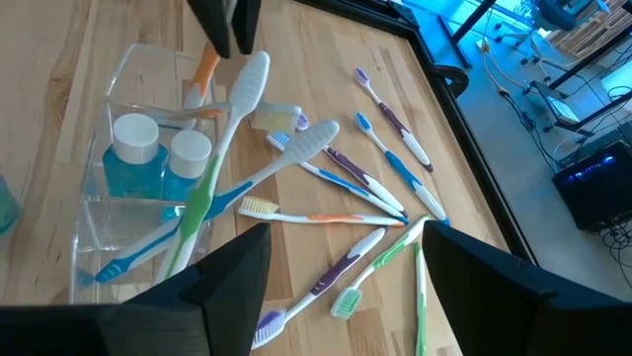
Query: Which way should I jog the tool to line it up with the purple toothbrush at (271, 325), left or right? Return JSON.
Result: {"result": "left"}
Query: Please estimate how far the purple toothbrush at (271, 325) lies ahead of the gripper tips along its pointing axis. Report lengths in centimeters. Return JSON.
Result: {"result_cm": 8.9}
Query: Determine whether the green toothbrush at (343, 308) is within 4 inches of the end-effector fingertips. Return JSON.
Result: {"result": false}
